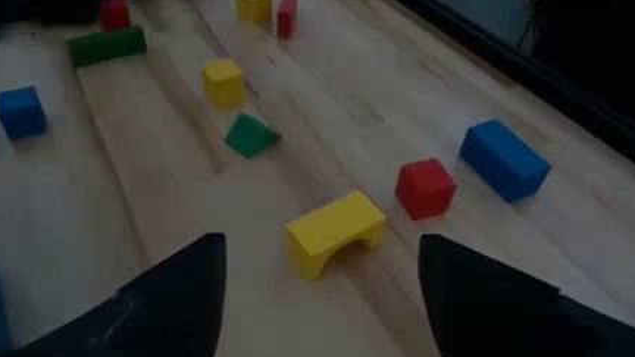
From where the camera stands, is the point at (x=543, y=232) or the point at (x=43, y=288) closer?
the point at (x=43, y=288)
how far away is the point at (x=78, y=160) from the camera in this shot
37.3 cm
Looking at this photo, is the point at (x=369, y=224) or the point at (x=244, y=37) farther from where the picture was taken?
the point at (x=244, y=37)
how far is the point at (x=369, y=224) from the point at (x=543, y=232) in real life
13.9 cm
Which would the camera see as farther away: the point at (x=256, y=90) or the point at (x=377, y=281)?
the point at (x=256, y=90)
